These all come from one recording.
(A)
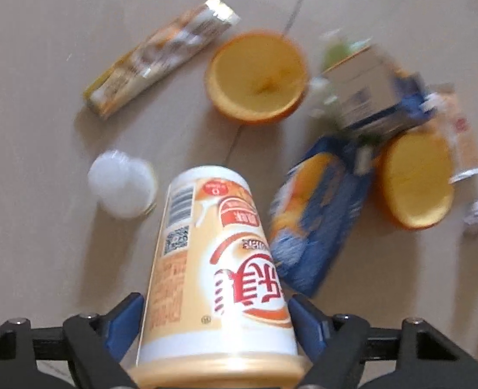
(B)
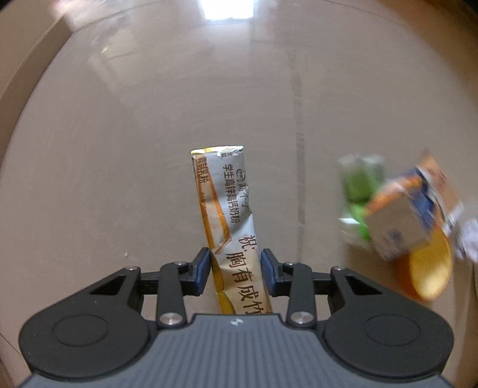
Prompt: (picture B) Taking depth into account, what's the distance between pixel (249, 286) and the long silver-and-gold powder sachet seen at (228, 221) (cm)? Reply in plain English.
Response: Straight line: 4.1 centimeters.

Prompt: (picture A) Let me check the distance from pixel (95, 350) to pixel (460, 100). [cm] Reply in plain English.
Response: Approximately 36.3 centimeters.

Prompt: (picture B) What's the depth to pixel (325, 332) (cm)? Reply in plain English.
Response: Around 5.2 centimeters.

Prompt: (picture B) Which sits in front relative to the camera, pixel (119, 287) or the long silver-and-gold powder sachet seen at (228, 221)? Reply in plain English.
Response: Pixel (119, 287) is closest.

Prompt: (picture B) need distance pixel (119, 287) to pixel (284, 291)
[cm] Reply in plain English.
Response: Straight line: 7.8 centimeters.

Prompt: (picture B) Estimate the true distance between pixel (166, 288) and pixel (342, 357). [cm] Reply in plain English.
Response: I get 6.6 centimeters.

